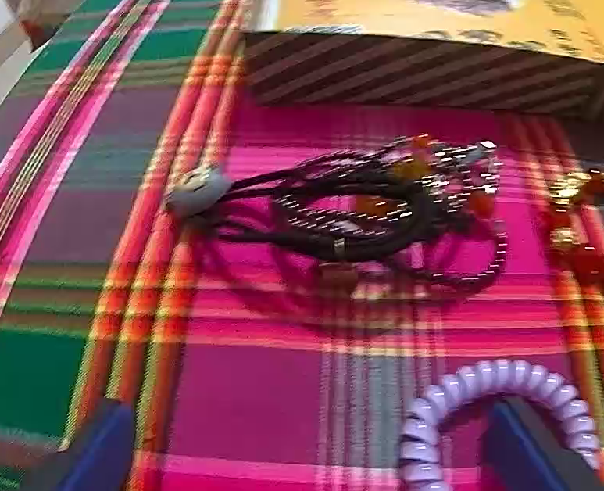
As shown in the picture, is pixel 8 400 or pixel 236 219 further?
pixel 236 219

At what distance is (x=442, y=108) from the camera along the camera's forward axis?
194 millimetres

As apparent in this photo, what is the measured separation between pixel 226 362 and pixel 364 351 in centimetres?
3.7

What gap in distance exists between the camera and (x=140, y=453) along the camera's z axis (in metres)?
0.11

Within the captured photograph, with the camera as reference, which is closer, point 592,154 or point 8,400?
point 8,400

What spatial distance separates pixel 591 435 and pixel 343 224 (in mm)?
90

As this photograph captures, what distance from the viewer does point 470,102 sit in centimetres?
19.0

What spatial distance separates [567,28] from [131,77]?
25.5 centimetres

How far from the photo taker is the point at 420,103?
192 millimetres

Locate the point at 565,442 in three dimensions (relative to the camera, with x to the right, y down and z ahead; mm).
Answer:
(71, 52, 107)

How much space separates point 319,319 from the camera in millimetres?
134

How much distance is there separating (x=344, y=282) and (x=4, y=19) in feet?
5.50

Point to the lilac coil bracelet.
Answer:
(499, 449)

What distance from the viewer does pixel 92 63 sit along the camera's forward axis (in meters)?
0.23

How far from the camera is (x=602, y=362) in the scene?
0.12 meters

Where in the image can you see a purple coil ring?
(444, 473)

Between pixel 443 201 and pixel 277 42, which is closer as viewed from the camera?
pixel 443 201

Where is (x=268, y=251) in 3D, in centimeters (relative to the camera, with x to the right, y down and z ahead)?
(-1.0, 0.2, 14.9)

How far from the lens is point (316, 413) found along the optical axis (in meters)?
0.12
